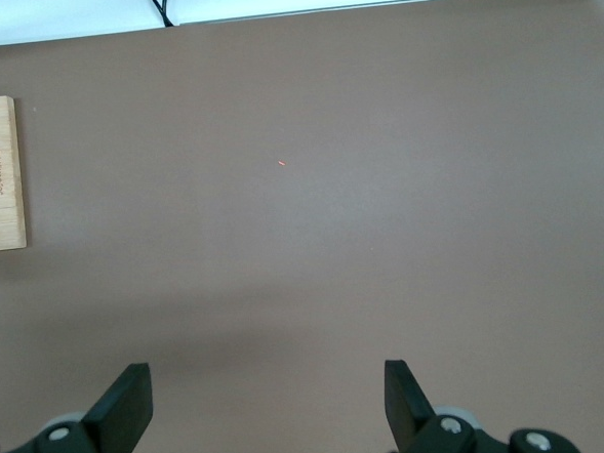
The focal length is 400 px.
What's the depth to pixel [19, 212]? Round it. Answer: about 60 centimeters
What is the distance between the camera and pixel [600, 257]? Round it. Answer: about 63 centimeters
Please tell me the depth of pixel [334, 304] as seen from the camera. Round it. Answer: about 62 centimeters
